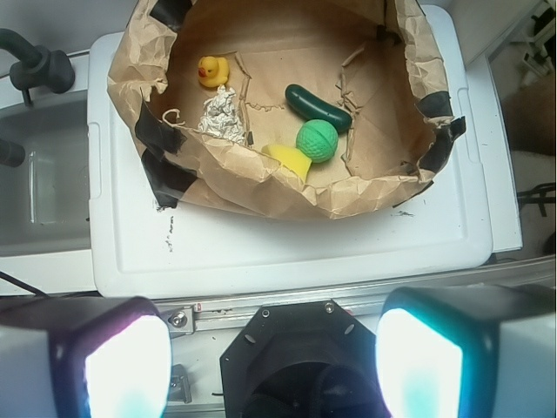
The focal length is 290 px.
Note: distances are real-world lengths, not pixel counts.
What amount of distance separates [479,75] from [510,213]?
169 millimetres

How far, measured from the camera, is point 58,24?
12.77 inches

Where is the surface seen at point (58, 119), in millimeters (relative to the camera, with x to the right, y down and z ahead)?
(-295, -134, 391)

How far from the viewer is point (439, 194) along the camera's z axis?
1.035ft

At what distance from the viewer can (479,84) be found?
320mm

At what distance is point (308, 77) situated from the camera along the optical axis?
1.032 ft

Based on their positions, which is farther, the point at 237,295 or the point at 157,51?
the point at 237,295

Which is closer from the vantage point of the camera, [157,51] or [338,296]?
[157,51]

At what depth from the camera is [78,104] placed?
37.7 centimetres

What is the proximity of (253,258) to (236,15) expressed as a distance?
0.857 ft

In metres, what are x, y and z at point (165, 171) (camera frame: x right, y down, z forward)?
(-0.085, -0.036, 0.245)

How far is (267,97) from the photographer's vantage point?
1.027 ft

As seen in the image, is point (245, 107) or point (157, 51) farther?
point (245, 107)

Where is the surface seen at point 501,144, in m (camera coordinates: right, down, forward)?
(0.281, -0.081, 0.317)

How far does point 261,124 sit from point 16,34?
0.977 feet

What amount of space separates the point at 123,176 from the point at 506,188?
448 mm

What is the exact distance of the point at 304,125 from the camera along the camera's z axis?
0.962ft

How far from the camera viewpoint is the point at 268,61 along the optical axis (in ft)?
1.037

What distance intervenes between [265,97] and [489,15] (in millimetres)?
249

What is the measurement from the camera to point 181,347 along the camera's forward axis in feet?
1.052

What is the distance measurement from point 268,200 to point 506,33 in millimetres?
294
